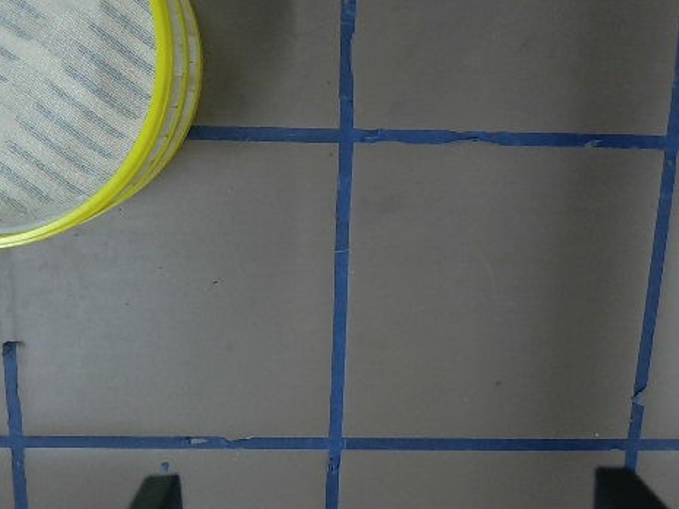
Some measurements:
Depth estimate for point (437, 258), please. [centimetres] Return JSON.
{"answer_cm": 50.3}

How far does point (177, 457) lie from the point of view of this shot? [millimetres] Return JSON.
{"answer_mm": 529}

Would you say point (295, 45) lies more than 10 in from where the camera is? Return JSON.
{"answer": true}

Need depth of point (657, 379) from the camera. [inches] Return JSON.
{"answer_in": 21.0}

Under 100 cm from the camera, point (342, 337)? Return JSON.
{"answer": true}

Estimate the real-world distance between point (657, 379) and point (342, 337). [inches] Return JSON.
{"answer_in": 9.8}

